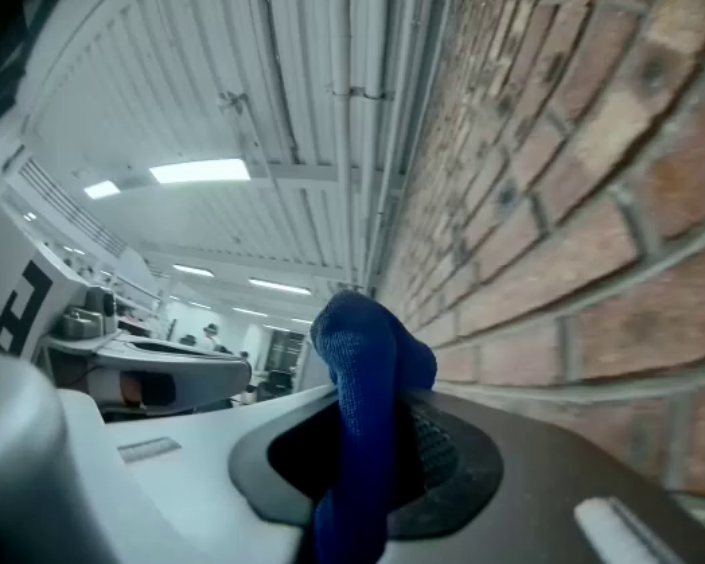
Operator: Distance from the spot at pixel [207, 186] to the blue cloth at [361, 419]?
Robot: 2.82 m
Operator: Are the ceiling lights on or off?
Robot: Switched on
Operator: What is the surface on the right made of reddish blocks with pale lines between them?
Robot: It is a brick wall.
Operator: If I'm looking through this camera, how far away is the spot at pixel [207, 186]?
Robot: 2.00 m
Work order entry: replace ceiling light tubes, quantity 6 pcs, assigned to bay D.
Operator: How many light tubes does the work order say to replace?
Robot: 6 pcs
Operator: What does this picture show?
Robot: A blue cloth pokes up through a dark-rimmed opening in a white and dark surface beside a brick wall, in a large room with a white ribbed ceiling and bright lights.
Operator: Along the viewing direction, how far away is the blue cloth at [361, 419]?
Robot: 0.08 m
